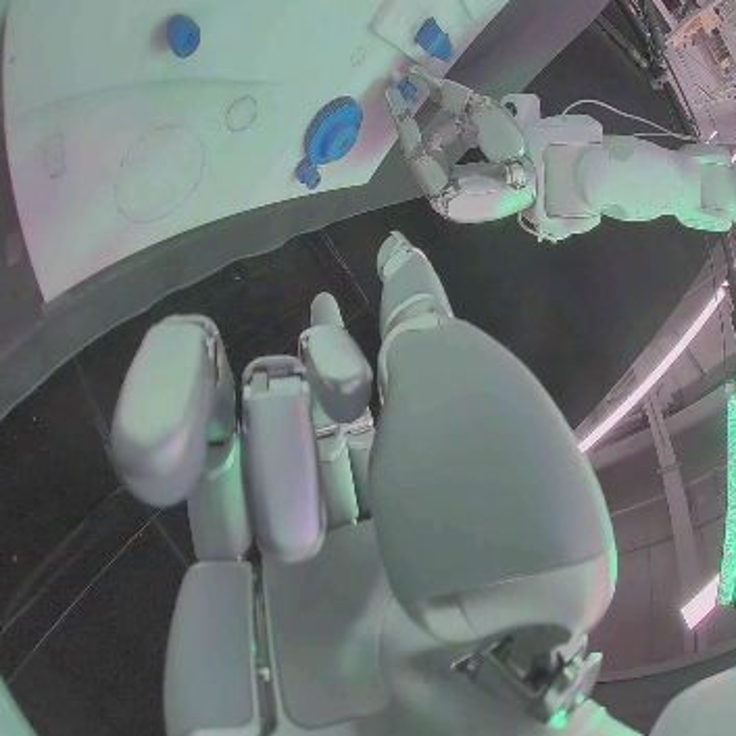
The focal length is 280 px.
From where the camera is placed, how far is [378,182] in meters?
0.432

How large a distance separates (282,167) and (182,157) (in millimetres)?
107

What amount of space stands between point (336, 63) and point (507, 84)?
47.3 cm

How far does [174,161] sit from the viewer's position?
14.4 cm

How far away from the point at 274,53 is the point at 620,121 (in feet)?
2.570

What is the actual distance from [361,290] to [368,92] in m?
0.754

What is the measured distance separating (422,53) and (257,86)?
169 millimetres

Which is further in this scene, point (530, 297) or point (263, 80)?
point (530, 297)

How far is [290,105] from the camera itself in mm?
178

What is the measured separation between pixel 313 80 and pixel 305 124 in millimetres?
40

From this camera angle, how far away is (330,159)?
0.242 metres

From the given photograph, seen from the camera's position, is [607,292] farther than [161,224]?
Yes

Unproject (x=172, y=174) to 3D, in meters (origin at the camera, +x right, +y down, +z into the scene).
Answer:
(-0.137, -0.101, 0.150)

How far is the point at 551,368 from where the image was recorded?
826 millimetres

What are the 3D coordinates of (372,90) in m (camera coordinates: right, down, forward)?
(-0.003, -0.215, 0.222)

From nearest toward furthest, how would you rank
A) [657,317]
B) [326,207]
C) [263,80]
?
[263,80] → [326,207] → [657,317]

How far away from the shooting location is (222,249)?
0.265 meters

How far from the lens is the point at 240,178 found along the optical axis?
0.207 meters

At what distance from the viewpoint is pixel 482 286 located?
2.699ft

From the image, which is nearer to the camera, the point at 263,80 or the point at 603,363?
the point at 263,80

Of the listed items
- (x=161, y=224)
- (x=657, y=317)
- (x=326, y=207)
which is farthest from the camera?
(x=657, y=317)

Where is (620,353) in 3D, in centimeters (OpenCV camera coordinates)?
(85.7, -2.9, 71.1)

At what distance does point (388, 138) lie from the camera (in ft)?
1.080
